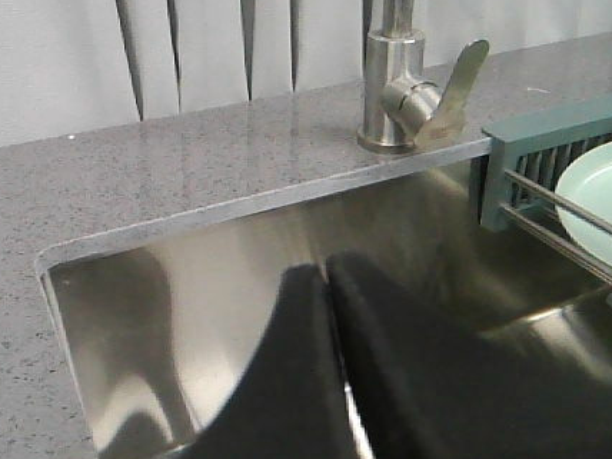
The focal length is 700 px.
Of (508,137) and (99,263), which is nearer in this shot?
(99,263)

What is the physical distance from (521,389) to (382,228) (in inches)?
19.94

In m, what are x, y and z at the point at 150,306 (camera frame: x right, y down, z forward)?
(-0.113, 0.056, 0.512)

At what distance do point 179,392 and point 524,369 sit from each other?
1.605ft

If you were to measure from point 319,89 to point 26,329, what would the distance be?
0.417 meters

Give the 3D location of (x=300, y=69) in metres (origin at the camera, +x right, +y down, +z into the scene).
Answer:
(-0.005, -0.160, 0.690)

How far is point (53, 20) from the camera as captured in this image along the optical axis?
22.68 inches

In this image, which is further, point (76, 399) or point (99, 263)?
point (99, 263)

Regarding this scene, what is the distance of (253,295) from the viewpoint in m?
0.559

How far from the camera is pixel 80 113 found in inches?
24.88

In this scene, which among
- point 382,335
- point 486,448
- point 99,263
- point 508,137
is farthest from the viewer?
point 508,137

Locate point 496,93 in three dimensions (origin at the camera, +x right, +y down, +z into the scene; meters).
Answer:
(0.199, -0.143, 0.742)

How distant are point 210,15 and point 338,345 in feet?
1.881

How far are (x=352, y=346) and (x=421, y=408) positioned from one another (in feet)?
0.088

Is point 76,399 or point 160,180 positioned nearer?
point 76,399

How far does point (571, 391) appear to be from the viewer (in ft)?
0.241

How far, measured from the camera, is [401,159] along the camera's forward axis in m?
0.584

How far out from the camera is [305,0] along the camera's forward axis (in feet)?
2.147

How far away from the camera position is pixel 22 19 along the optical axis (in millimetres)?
566

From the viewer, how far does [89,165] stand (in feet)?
1.862

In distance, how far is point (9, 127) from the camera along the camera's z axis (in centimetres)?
61.1

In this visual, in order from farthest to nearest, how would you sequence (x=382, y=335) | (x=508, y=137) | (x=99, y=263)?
1. (x=508, y=137)
2. (x=99, y=263)
3. (x=382, y=335)

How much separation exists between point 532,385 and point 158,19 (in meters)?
0.589
